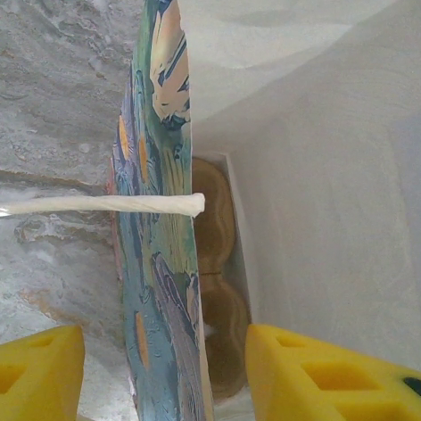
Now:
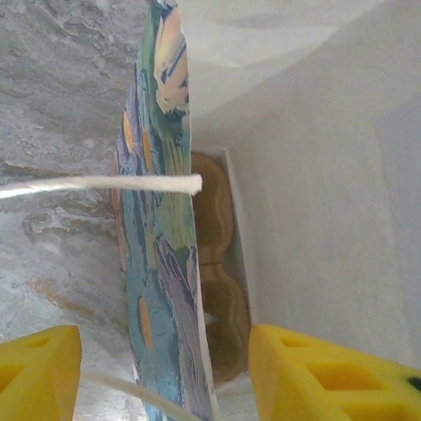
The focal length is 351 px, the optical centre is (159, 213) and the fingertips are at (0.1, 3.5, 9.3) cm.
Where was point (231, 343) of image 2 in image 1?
[232, 357]
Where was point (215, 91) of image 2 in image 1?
[216, 94]
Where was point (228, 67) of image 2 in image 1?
[231, 68]
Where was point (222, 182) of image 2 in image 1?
[223, 188]
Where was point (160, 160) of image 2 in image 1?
[156, 172]
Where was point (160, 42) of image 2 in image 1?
[157, 40]
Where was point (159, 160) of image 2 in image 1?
[155, 171]
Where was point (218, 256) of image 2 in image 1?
[218, 266]
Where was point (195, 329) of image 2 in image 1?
[195, 362]
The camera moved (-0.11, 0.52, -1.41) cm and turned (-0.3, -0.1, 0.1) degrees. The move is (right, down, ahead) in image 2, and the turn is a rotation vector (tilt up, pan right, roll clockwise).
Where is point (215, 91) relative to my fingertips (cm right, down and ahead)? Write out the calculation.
Same point in image 1: (216, 94)
Lens distortion: small
Corrected for the turn = (216, 94) rotated by (0.3, 0.1, -0.1) degrees = (217, 92)
Parallax in x = 217 - 215 = 2 px, too small to triangulate
Estimated depth ≈ 21.8 cm
Right of the camera = (x - centre x) × depth / focal length = (215 - 159) × 21.8 / 351 = 3.5 cm
Down from the camera = (y - centre y) × depth / focal length = (91 - 213) × 21.8 / 351 = -7.6 cm
Offset = (right, down, depth) - fingertips = (3.5, -7.6, 21.8) - (0.1, 3.5, 9.3) = (3.4, -11.1, 12.5) cm
Between the fingers? no
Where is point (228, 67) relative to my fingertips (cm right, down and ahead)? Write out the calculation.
Same point in image 1: (231, 68)
Lens distortion: small
Corrected for the turn = (231, 68) rotated by (0.3, 0.1, -0.1) degrees = (232, 66)
Parallax in x = 232 - 228 = 4 px, too small to triangulate
Estimated depth ≈ 18.9 cm
Right of the camera = (x - centre x) × depth / focal length = (228 - 159) × 18.9 / 351 = 3.7 cm
Down from the camera = (y - centre y) × depth / focal length = (67 - 213) × 18.9 / 351 = -7.9 cm
Offset = (right, down, depth) - fingertips = (3.7, -7.9, 18.9) - (0.1, 3.5, 9.3) = (3.6, -11.4, 9.6) cm
Between the fingers? no
